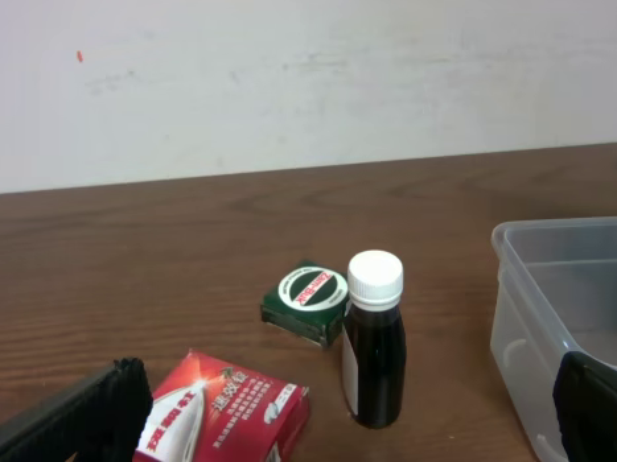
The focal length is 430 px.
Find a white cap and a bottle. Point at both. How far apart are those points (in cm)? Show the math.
White cap: at (374, 272), depth: about 22.5 cm
Bottle: at (374, 334), depth: about 23.5 cm
Difference across the image: about 3.5 cm
Depth difference = 23.5 - 22.5 = 1.0 cm
Distance = sqrt(difference across the image^2 + depth difference^2) = sqrt(3.5^2 + 1.0^2) = 3.6 cm
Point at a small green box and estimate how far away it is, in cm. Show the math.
Pixel: (304, 304)
Edges: (294, 332), (323, 267)
Size in pixels = sqrt((323 - 294)^2 + (332 - 267)^2) = 71 px
Physical size: about 6.0 cm
Distance from the camera = focal length * physical size / size in pixels = 430 * 6.0 / 71 = 36.3 cm
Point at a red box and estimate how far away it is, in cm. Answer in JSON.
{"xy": [227, 416], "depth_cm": 24.0}
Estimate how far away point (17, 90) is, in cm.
50.9
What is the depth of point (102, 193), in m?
0.575
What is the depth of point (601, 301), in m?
0.299
